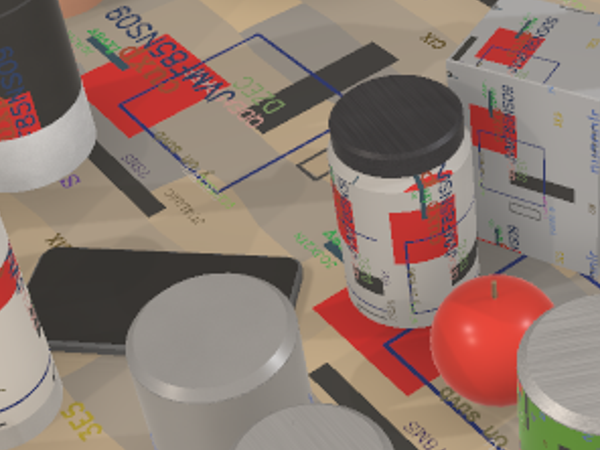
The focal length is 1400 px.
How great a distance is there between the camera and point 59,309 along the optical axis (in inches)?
29.82

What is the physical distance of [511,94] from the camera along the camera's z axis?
68.2 centimetres

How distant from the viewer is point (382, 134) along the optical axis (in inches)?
25.81

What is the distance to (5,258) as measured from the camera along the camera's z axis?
2.119 ft

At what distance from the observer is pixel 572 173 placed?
2.274 ft

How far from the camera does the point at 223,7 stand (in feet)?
3.177
